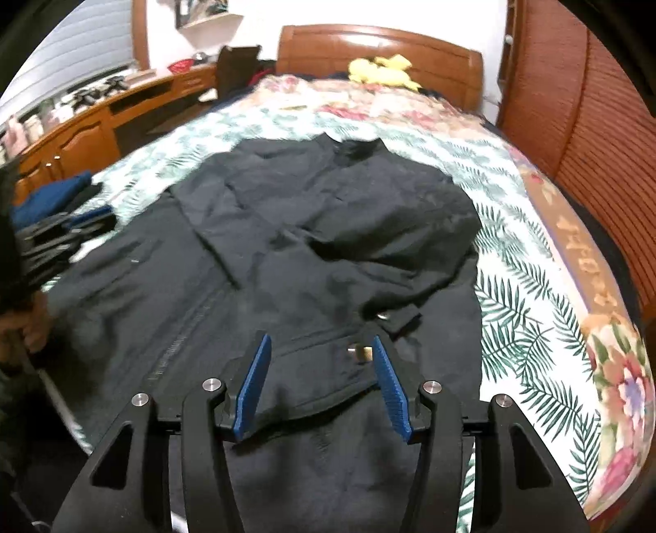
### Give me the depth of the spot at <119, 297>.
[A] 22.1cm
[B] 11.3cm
[A]

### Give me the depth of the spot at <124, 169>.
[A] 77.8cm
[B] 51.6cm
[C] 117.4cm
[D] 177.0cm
[B]

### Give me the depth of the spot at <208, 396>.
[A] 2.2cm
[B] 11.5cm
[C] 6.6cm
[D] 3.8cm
[C]

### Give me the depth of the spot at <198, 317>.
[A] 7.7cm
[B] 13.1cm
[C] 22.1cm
[C]

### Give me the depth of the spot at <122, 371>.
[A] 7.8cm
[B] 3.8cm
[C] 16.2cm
[C]

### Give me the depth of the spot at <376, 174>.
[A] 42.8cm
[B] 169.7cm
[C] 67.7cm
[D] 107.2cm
[A]

